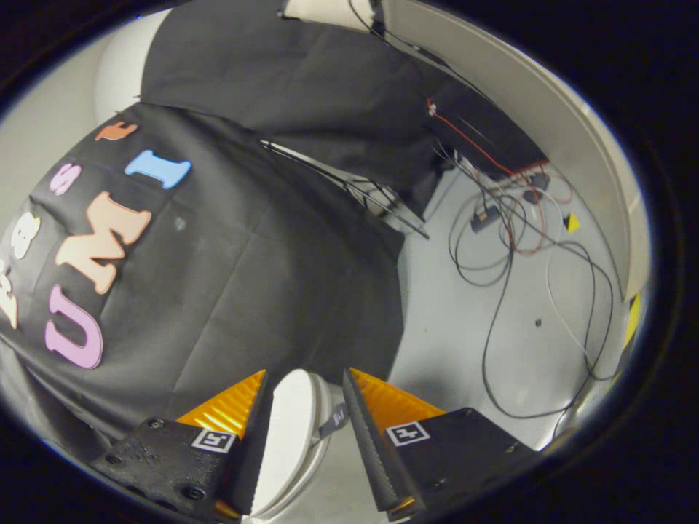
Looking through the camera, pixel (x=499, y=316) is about 18.9 in away.
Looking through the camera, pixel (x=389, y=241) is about 41.5 in away.
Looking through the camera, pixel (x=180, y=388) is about 17.8 in away.
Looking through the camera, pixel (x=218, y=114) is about 31.2 in away.
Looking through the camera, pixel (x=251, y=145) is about 32.6 in away.
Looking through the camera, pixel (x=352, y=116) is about 31.4 in away.
